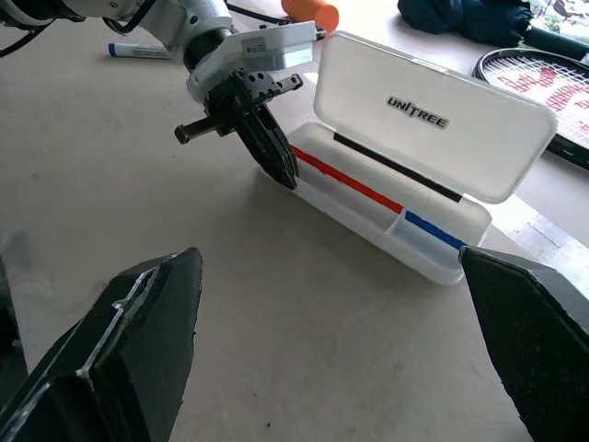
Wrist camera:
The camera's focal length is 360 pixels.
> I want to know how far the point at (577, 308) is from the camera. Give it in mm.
Around 65 mm
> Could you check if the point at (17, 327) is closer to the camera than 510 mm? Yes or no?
Yes
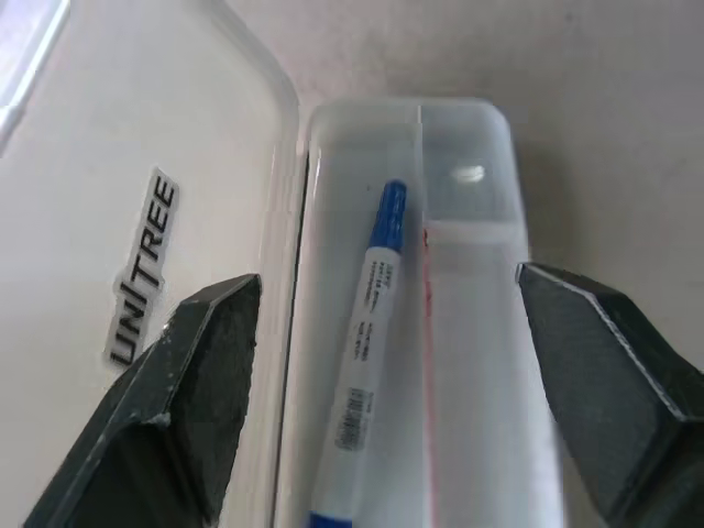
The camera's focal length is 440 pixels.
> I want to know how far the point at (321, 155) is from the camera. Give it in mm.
Around 189 mm
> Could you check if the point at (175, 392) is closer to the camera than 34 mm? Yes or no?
No
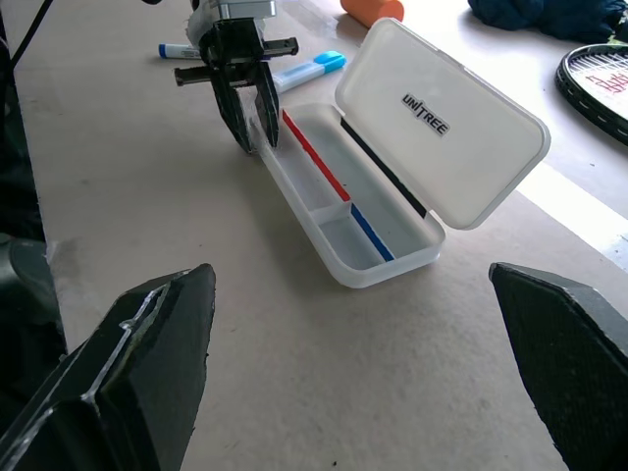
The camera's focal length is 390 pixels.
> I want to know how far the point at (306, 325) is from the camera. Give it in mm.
Around 233 mm
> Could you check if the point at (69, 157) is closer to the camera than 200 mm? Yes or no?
No
